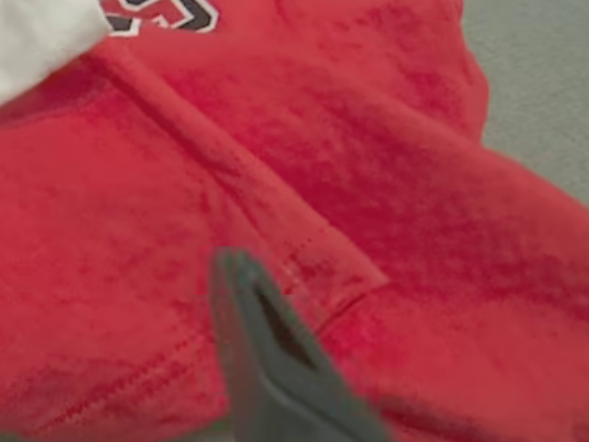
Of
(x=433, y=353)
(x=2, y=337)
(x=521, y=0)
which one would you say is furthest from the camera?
(x=521, y=0)

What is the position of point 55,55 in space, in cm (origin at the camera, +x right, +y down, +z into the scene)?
(-5.5, -4.0, 17.1)

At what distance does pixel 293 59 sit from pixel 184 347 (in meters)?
0.083

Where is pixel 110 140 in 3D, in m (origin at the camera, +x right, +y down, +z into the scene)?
(-0.044, -0.020, 0.181)

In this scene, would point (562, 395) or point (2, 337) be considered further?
point (562, 395)

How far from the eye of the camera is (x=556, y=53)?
40.6 cm

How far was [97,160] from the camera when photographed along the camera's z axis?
0.582 feet

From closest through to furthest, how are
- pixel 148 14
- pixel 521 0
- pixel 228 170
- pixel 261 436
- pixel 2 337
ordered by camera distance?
pixel 261 436, pixel 2 337, pixel 228 170, pixel 148 14, pixel 521 0

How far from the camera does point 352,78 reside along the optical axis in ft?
0.673

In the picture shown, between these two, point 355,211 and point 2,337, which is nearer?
point 2,337

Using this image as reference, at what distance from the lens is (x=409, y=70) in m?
0.265

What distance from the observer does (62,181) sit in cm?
17.1

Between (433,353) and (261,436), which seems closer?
(261,436)

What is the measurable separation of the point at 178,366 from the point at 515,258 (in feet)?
0.307

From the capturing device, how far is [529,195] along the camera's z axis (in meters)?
0.214

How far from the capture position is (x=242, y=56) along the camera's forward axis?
0.202 metres

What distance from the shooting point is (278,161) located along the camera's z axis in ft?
0.639

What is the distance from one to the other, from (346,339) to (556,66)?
0.249m

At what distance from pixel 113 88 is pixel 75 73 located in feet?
0.035

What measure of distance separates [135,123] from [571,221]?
11.2 centimetres

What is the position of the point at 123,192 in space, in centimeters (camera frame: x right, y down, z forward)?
(-3.9, -0.7, 17.6)

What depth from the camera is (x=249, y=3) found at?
25.2 centimetres

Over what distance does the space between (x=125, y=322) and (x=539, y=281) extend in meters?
0.109
